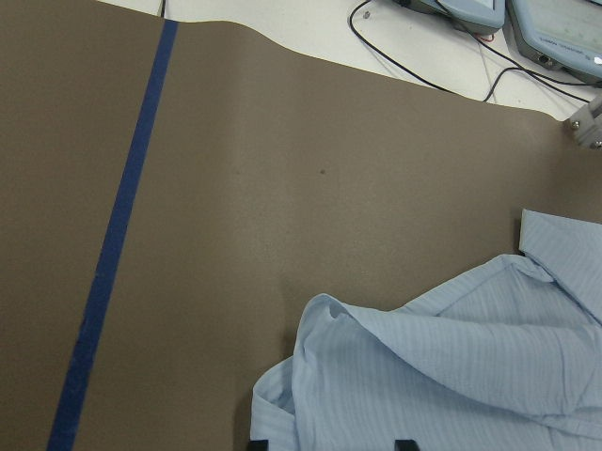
(1) Can you tell how far pixel (x=261, y=269) is from the camera in mm? Digits only.
Solution: 254
(2) Estimate how far from the lens pixel (x=52, y=147) is. Answer in mm. Digits only.
Solution: 253
(3) the depth at pixel (x=229, y=215) in mm? Digits only.
Solution: 265
(4) Please compare pixel (x=32, y=175) and pixel (x=500, y=241) and say which is nearer to the camera.
Solution: pixel (x=32, y=175)
(5) Check whether the distance from the camera to pixel (x=286, y=151) is below 600 mm.
Solution: Yes.
(6) Depth estimate for pixel (x=495, y=54), please. Answer in mm. Digits only.
Solution: 649
